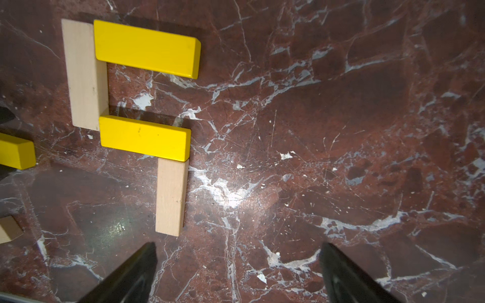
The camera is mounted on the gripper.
How far forward must the end effector still travel before its fingertips draw level with the yellow block at <134, 46>? Roughly 10.8cm ahead of the tips.
Based on the wrist camera, what up or down move of the end effector aligns it with the yellow block at <134, 46>? It's 9.8cm up.
Tell me whether the yellow block at <134, 46> is left or right of the end effector. Left!
